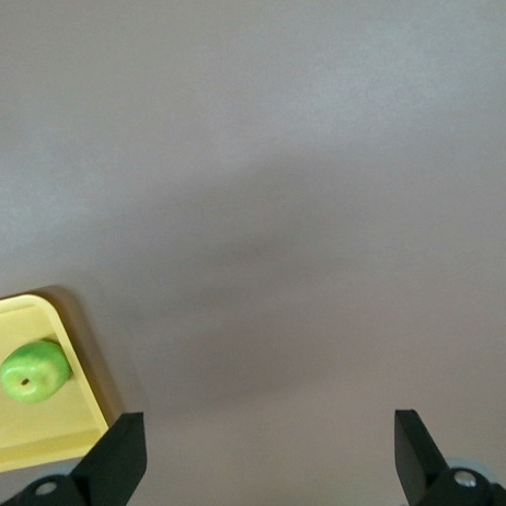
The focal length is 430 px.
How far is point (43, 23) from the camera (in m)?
0.494
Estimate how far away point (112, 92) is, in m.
0.515
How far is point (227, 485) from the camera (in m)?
0.694
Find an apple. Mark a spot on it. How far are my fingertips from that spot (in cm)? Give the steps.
Where the fingertips would meet: pixel (270, 418), depth ≈ 16.4 cm
Apple: pixel (34, 369), depth ≈ 55.8 cm
Ahead = object depth - fingertip depth = 55.8 - 16.4 = 39.4 cm
Right of the fingertips ≈ -34.0 cm
Down from the fingertips ≈ 8.0 cm
Distance = √(ahead² + right² + down²) = √(39.4² + (-34.0)² + 8.0²) = 52.7 cm
